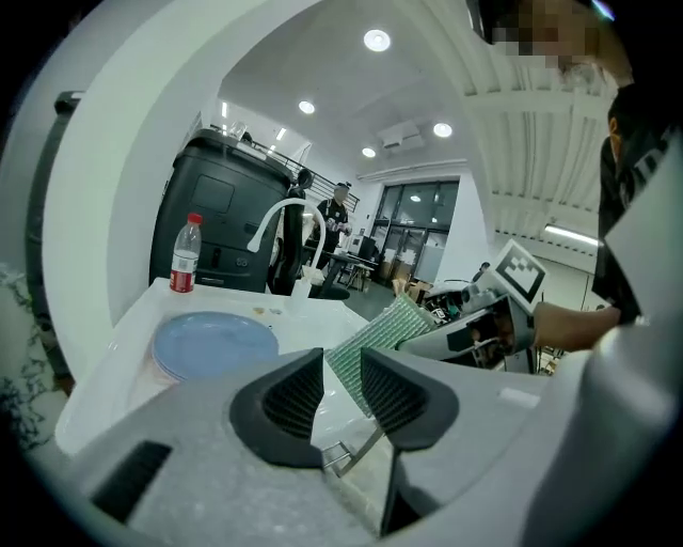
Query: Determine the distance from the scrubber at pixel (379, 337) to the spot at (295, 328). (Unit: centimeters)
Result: 36.6 centimetres
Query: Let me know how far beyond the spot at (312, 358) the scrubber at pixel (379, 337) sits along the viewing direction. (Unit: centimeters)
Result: 8.4 centimetres
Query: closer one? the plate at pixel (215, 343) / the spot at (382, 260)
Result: the plate at pixel (215, 343)
